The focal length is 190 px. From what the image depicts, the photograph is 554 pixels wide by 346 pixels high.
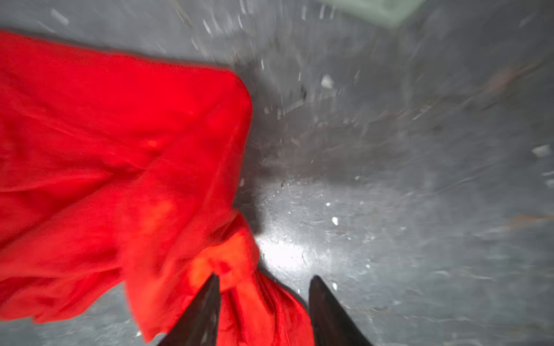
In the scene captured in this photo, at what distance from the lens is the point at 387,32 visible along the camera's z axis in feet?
0.462

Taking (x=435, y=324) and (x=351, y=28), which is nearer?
(x=351, y=28)

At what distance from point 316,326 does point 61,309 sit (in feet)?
0.872

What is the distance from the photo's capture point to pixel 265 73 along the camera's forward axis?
0.508 feet

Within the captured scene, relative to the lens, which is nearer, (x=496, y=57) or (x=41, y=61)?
(x=496, y=57)

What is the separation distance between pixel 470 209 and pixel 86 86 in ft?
1.086

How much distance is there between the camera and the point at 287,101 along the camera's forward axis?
15.6 centimetres

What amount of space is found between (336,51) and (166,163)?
149mm

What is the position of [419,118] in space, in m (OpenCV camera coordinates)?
(0.117, -0.038, 0.146)

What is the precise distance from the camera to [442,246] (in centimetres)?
15.7

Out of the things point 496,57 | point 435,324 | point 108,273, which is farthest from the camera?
point 108,273

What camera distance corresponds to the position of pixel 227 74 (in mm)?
157

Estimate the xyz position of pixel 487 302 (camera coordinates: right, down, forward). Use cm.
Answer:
(18.2, 9.9, 15.9)

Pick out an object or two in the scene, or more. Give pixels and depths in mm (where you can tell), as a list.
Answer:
- bright red t-shirt (120, 164): 177 mm
- mint basket (374, 9)

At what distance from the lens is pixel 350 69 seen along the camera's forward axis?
0.483 feet

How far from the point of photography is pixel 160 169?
0.459 ft

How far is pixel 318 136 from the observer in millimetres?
157

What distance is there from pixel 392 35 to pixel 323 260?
6.84 inches
